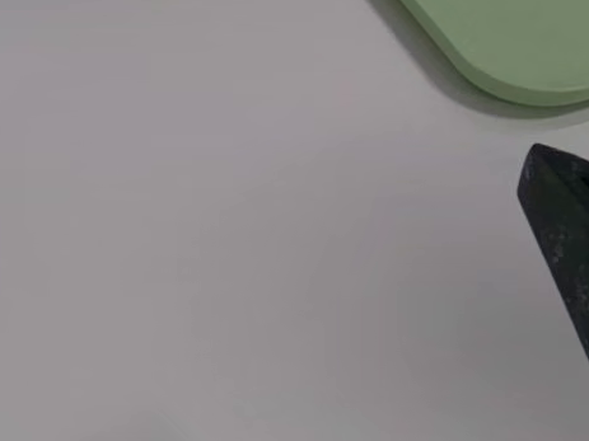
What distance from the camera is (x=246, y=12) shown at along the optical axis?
1.204ft

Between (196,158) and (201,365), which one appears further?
(196,158)

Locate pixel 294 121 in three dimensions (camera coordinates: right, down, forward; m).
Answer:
(-0.001, -0.039, 0.324)

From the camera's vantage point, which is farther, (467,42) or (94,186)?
(467,42)

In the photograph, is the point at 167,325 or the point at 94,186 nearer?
the point at 167,325

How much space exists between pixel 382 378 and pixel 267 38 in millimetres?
165

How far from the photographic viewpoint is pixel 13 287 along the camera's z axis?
26.9cm

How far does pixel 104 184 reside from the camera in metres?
0.30

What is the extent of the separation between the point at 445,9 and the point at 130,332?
0.20m

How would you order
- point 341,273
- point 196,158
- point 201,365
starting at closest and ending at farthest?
point 201,365
point 341,273
point 196,158

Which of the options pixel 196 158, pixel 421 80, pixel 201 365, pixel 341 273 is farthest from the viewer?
pixel 421 80

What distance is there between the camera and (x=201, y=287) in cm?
27.3

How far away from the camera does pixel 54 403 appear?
243mm

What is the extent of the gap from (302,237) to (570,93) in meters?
0.12

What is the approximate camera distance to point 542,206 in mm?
122

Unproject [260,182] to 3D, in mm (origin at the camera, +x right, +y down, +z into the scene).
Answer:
(-14, -14, 303)

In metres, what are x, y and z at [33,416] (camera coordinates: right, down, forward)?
(-0.079, 0.059, 0.240)

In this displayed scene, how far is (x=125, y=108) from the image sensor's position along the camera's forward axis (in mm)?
325

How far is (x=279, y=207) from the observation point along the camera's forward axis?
0.30m

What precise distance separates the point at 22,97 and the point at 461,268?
0.18 m

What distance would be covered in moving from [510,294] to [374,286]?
0.04 metres

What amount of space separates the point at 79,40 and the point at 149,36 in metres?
0.03

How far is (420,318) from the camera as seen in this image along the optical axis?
0.886 ft
